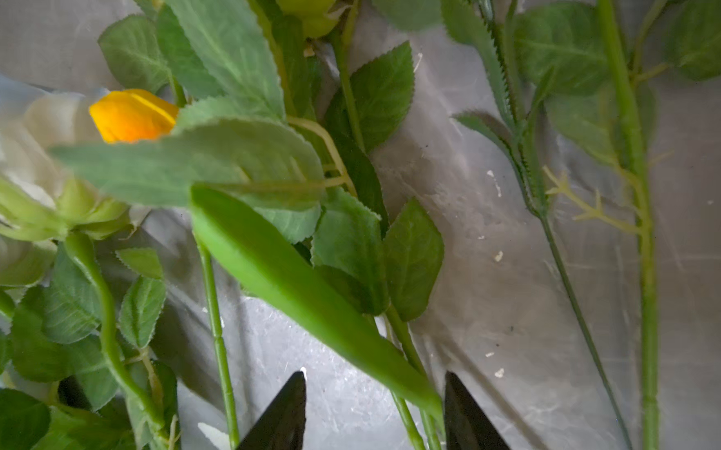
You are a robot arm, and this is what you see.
| nearest pick (the yellow tulip near column 132, row 116, the surface at column 376, row 83) | the yellow tulip near column 132, row 116 |
| the surface at column 445, row 206 camera range | 12.8 cm |
| distance the surface at column 605, row 88 to the yellow tulip near column 132, row 116 | 18.2 cm |
| d(the surface at column 445, row 206, the surface at column 612, row 147) | 6.8 cm |
| the surface at column 605, row 88 depth | 10.7 cm |
